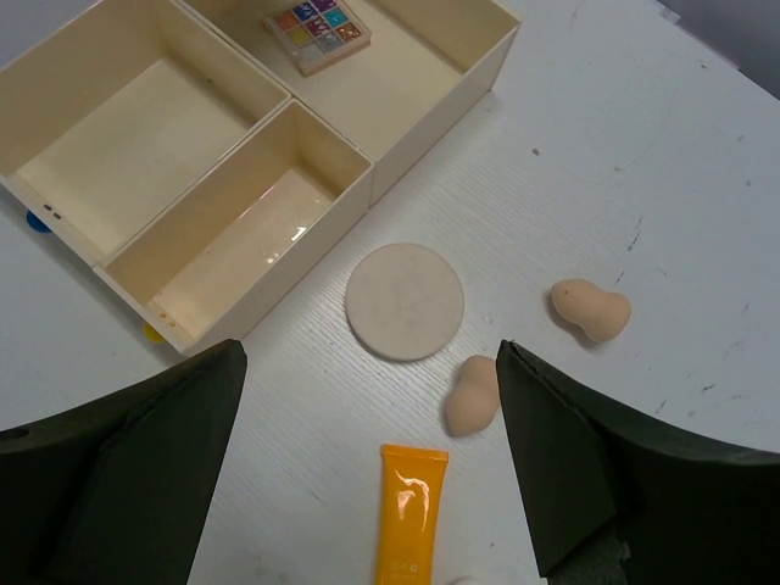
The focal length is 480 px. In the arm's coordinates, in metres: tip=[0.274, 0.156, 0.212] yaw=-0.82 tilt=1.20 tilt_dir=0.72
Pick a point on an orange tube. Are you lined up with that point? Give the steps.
Orange tube: at (411, 512)
Going straight down, the gripper lands at: (354, 409)
Offset right in the image ≈ 0.039 m
Offset up in the image ≈ -0.067 m
Image right, in the arm's axes = (cos(yaw), sin(yaw)) = (cos(-0.82), sin(-0.82)) = (0.682, -0.731)
Image up, in the arm's axes = (-sin(yaw), cos(yaw)) = (0.731, 0.682)
Move = offset right · image right + offset up · image up = 0.039 · (0.682, -0.731) + (-0.067) · (0.731, 0.682) = (-0.022, -0.074) m
New position = tip + move = (0.274, 0.156) + (-0.022, -0.074) = (0.252, 0.082) m
Distance to move = √((-0.022)² + (-0.074)²) = 0.077 m
Lined up (within 0.02 m)? 0.077 ≥ 0.02, so no
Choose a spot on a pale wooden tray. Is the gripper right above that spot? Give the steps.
Pale wooden tray: at (439, 116)
Going straight down, the gripper lands at: (354, 409)
Offset right in the image ≈ 0.054 m
Offset up in the image ≈ 0.208 m
Image right, in the arm's axes = (cos(yaw), sin(yaw)) = (cos(-0.82), sin(-0.82)) = (0.682, -0.731)
Image up, in the arm's axes = (-sin(yaw), cos(yaw)) = (0.731, 0.682)
Move = offset right · image right + offset up · image up = 0.054 · (0.682, -0.731) + 0.208 · (0.731, 0.682) = (0.189, 0.102) m
New position = tip + move = (0.274, 0.156) + (0.189, 0.102) = (0.463, 0.258) m
Distance to move = √(0.189² + 0.102²) = 0.215 m
Lined up (within 0.02 m)? 0.215 ≥ 0.02, so no
